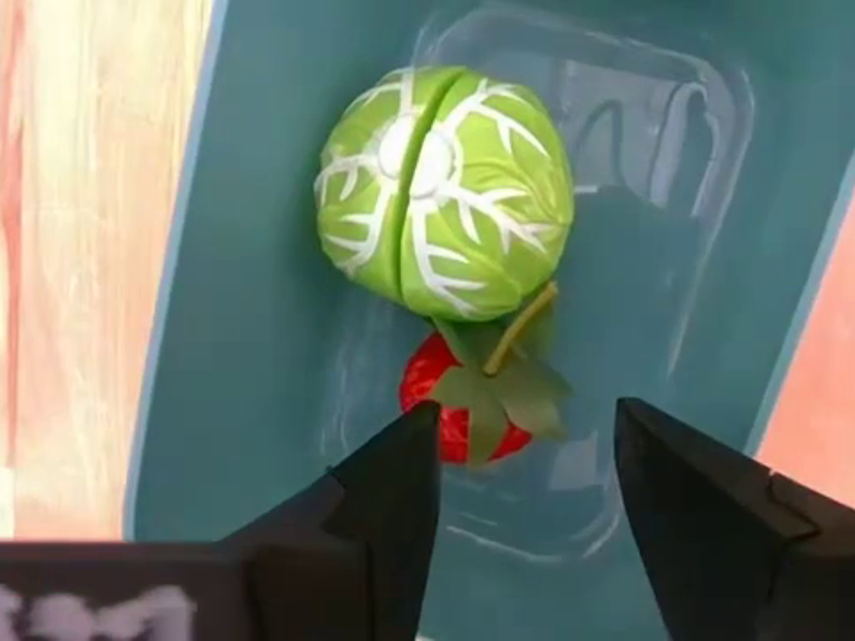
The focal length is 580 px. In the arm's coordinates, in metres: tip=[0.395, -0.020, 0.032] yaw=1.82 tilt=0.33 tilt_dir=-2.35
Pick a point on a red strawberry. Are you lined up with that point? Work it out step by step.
Red strawberry: at (458, 417)
Going straight down, the gripper lands at: (533, 402)
Error right in the picture ≈ -0.015 m
Error up in the picture ≈ -0.002 m
Picture right, in the arm's axes = (cos(yaw), sin(yaw)) = (cos(1.82), sin(1.82)) = (-0.247, 0.969)
Picture up, in the arm's axes = (-sin(yaw), cos(yaw)) = (-0.969, -0.247)
Move = error right · picture right + error up · picture up = -0.015 · (-0.247, 0.969) + (-0.002) · (-0.969, -0.247) = (0.006, -0.014) m
Goal = tip + move = (0.395, -0.020) + (0.006, -0.014) = (0.401, -0.034) m
Distance to move = √(0.006² + (-0.014)²) = 0.015 m
Lined up (within 0.02 m)? 0.015 < 0.02, so yes
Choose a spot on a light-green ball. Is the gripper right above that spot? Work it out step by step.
Light-green ball: at (440, 187)
Going straight down, the gripper lands at: (533, 402)
Error right in the picture ≈ -0.014 m
Error up in the picture ≈ 0.042 m
Picture right, in the arm's axes = (cos(yaw), sin(yaw)) = (cos(1.82), sin(1.82)) = (-0.247, 0.969)
Picture up, in the arm's axes = (-sin(yaw), cos(yaw)) = (-0.969, -0.247)
Move = error right · picture right + error up · picture up = -0.014 · (-0.247, 0.969) + 0.042 · (-0.969, -0.247) = (-0.037, -0.024) m
Goal = tip + move = (0.395, -0.020) + (-0.037, -0.024) = (0.358, -0.044) m
Distance to move = √((-0.037)² + (-0.024)²) = 0.044 m
Lined up (within 0.02 m)? 0.044 ≥ 0.02, so no
